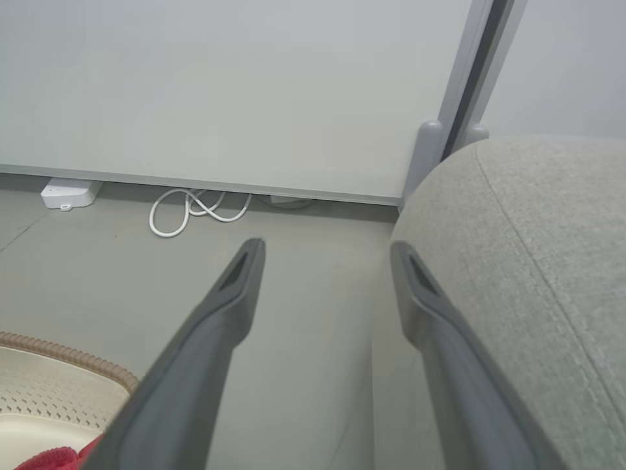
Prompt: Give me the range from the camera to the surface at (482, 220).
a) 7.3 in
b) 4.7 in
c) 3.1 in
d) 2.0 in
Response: a)

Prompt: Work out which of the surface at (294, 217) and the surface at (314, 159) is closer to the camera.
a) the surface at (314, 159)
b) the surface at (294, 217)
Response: a)

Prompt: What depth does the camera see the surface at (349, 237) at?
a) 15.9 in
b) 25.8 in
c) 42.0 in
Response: b)

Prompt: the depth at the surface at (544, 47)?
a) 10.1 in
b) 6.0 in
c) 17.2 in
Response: c)

